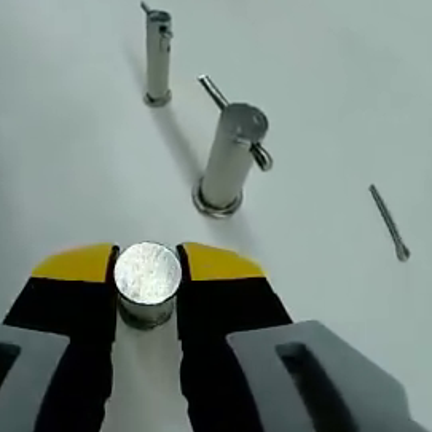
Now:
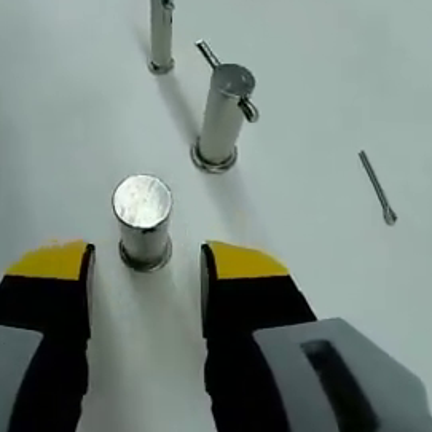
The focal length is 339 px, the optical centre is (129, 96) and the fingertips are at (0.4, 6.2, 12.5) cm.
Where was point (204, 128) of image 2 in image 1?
[209, 170]
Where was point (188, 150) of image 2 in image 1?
[190, 193]
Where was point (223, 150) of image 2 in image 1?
[229, 194]
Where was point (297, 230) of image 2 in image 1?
[307, 273]
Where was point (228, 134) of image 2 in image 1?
[236, 178]
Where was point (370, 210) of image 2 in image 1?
[382, 247]
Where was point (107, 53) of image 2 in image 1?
[99, 84]
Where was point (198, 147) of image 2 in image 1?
[200, 189]
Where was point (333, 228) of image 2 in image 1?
[345, 269]
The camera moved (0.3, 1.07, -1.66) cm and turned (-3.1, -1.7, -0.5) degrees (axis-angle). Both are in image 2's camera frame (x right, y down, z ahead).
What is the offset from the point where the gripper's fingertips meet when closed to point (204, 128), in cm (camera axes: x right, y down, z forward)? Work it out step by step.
Match in image 1: (209, 170)
Lens distortion: too large to triangulate
Depth by eye ≈ 16.6 cm
Right of the camera = (x − centre x) × depth ÷ focal length = (204 − 129) × 16.6 ÷ 339 = 3.7 cm
Down from the camera = (y − centre y) × depth ÷ focal length = (128 − 96) × 16.6 ÷ 339 = 1.6 cm
Offset = (right, down, depth) − fingertips = (3.7, 1.6, 16.6) − (0.4, 6.2, 12.5) = (3.3, -4.6, 4.1) cm
Between the fingers? no
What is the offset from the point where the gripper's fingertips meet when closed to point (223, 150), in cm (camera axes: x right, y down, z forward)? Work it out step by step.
Match in image 1: (229, 194)
Lens distortion: too large to triangulate
Depth by eye ≈ 16.8 cm
Right of the camera ≈ 4.9 cm
Down from the camera ≈ 2.8 cm
Offset = (right, down, depth) − fingertips = (4.9, 2.8, 16.8) − (0.4, 6.2, 12.5) = (4.5, -3.4, 4.3) cm
Between the fingers? no
